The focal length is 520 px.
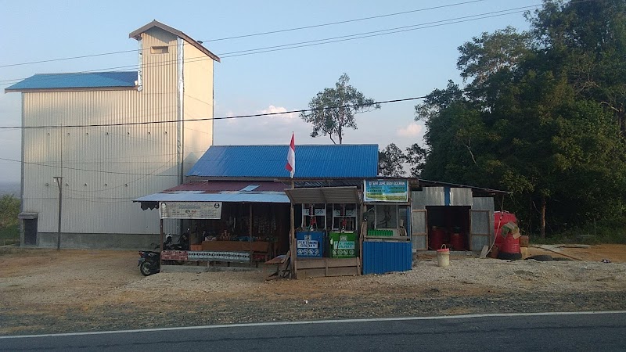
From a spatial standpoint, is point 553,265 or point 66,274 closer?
point 553,265

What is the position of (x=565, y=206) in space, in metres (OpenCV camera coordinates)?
(13.97, 1.67, 28.86)

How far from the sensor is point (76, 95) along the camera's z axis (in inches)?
1073

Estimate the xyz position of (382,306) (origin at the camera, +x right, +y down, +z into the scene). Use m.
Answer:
(1.40, 2.63, 10.54)

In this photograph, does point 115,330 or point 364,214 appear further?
point 364,214

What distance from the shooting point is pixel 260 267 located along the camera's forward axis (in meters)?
18.5

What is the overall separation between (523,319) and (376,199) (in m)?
7.83

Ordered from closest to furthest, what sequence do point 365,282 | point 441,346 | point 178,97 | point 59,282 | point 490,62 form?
point 441,346 < point 365,282 < point 59,282 < point 178,97 < point 490,62

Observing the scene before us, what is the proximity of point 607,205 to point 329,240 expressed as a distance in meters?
17.8

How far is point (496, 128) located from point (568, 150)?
4.70m

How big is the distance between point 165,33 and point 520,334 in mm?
23929

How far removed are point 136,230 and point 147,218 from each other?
858 mm

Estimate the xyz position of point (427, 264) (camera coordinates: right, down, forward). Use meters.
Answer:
(3.72, 2.86, 16.92)

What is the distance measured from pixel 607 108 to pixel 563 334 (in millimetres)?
26619

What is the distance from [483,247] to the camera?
19.6m

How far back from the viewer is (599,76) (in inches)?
1163

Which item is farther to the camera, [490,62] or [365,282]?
[490,62]

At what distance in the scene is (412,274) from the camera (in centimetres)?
1495

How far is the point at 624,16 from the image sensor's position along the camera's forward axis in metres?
29.5

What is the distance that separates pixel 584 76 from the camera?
29.9 m

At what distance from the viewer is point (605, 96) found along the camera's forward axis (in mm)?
29359

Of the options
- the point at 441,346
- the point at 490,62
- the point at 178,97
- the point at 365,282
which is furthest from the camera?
the point at 490,62

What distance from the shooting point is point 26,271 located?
20266 millimetres
